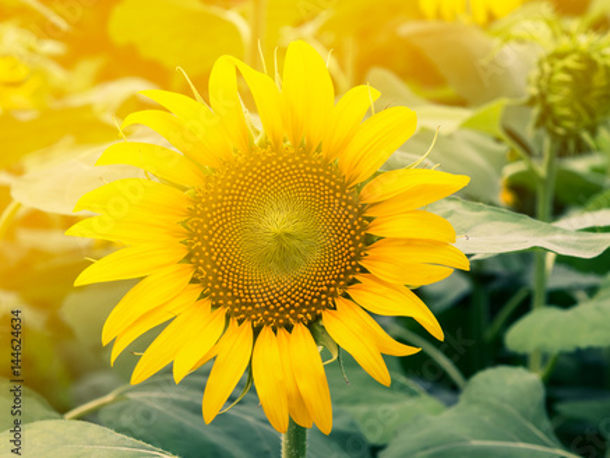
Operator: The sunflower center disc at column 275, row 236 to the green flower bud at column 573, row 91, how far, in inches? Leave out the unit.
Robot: 14.7
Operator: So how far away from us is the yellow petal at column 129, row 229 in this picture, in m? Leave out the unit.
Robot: 0.590
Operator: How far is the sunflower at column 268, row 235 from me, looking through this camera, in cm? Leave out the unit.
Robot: 61.7
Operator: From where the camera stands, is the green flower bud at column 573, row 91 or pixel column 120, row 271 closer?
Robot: pixel column 120, row 271
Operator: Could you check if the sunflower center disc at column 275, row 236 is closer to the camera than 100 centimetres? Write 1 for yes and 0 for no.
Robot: 1
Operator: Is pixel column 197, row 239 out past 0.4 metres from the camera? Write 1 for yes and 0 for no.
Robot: 1
